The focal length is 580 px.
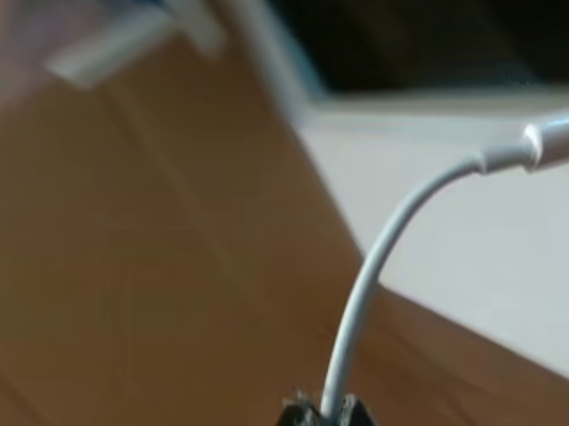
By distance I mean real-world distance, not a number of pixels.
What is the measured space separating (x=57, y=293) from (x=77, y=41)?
0.381 meters

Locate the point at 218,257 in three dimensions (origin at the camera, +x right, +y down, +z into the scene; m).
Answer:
(-0.112, 0.078, 0.998)

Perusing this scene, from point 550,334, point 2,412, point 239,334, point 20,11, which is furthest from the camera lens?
point 239,334

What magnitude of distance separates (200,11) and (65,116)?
0.265 metres

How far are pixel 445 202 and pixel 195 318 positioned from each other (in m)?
0.486

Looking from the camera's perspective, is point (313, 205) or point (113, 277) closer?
point (113, 277)

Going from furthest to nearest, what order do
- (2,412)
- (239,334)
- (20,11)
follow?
1. (239,334)
2. (2,412)
3. (20,11)

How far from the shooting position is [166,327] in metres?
0.982

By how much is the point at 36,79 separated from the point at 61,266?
0.280 m

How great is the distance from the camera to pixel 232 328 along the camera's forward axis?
1027 millimetres

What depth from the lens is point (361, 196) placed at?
0.962 meters

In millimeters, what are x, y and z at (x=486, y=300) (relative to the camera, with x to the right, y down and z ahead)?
(281, 122, 786)

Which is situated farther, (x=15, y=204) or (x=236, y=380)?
(x=236, y=380)

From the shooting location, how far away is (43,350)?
0.914m

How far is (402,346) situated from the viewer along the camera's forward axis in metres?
0.936

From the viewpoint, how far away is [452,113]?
663 mm

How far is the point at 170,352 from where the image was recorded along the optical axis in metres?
0.990

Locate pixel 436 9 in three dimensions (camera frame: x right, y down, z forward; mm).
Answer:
(164, -219, 627)

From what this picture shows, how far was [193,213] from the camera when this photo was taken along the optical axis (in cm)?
97.2

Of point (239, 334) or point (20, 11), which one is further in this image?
point (239, 334)

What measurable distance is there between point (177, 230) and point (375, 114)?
0.377 metres

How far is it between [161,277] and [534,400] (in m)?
0.595

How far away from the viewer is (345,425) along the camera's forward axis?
82mm
